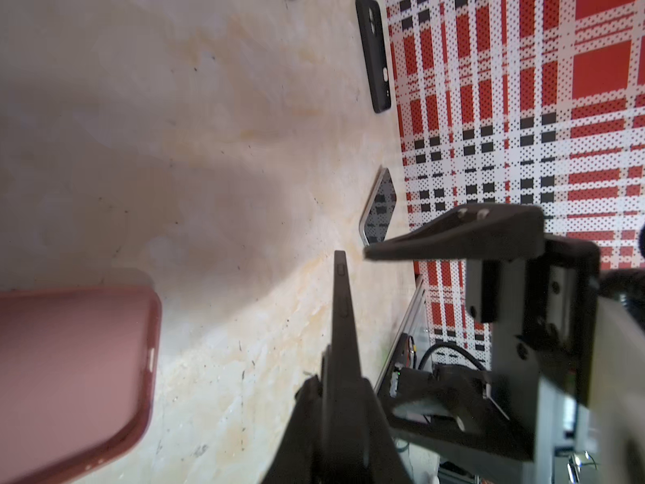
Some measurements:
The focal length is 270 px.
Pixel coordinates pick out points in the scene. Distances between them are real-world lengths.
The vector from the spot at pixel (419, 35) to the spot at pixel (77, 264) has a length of 65.3 centimetres.
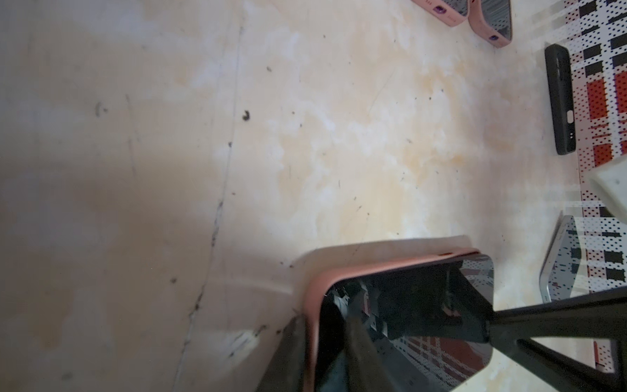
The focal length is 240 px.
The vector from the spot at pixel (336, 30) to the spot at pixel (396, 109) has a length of 5.3 centimetres.
